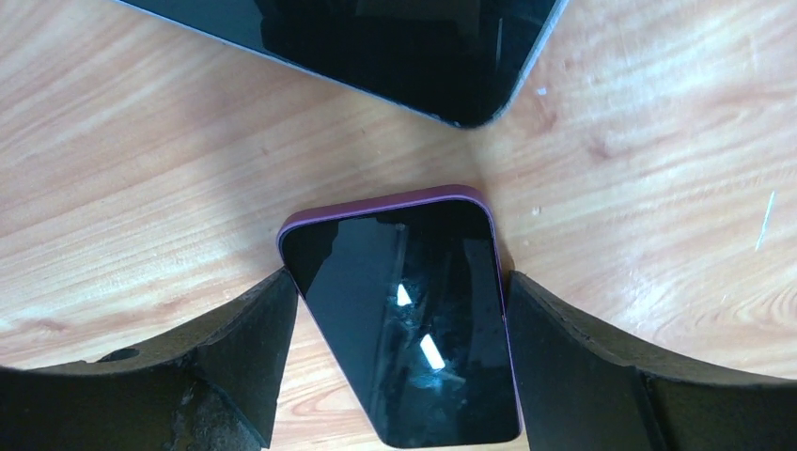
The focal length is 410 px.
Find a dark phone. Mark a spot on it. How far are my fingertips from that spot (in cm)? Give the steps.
Where the fingertips would meet: pixel (402, 277), depth: about 14.9 cm
Dark phone: pixel (391, 260), depth: about 13.7 cm
Forward = object depth - fingertip depth = 13.7 - 14.9 = -1.2 cm
Right of the fingertips: about -0.3 cm
Down from the fingertips: about -0.7 cm
Total distance = sqrt(forward^2 + right^2 + down^2) = sqrt((-1.2)^2 + (-0.3)^2 + (-0.7)^2) = 1.4 cm
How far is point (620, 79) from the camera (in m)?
0.108
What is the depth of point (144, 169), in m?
0.128
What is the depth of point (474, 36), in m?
0.099
